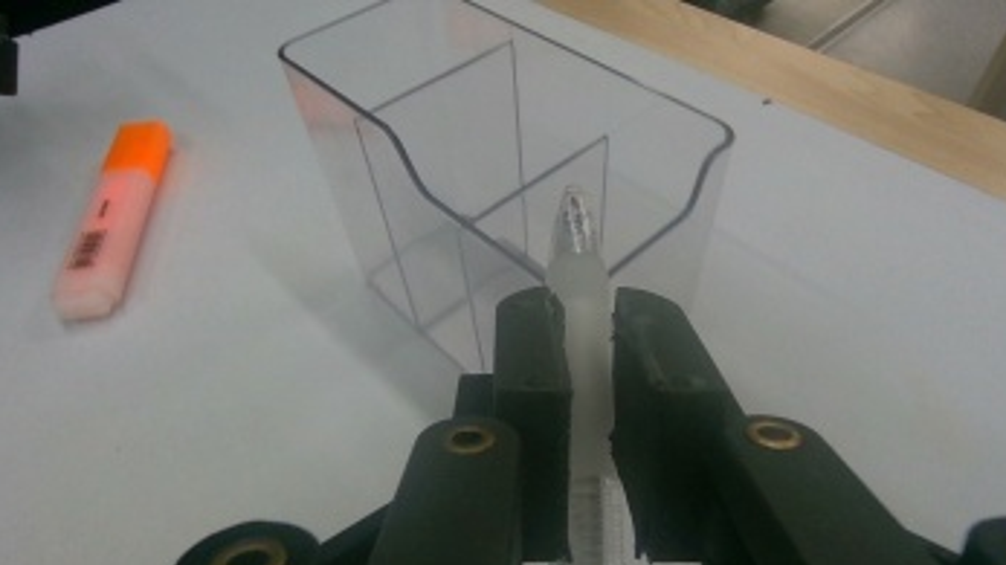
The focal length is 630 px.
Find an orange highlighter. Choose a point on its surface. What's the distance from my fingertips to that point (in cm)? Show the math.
Where the fingertips would meet: at (588, 384), depth ≈ 11.2 cm
Orange highlighter: at (88, 291), depth ≈ 25.4 cm
Ahead = object depth − fingertip depth = 25.4 − 11.2 = 14.2 cm
Right of the fingertips ≈ -19.2 cm
Down from the fingertips ≈ -2.9 cm
Distance = √(ahead² + right² + down²) = √(14.2² + (-19.2)² + (-2.9)²) = 24.1 cm
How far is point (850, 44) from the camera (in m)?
1.688
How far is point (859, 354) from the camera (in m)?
0.238
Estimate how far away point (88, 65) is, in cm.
39.1
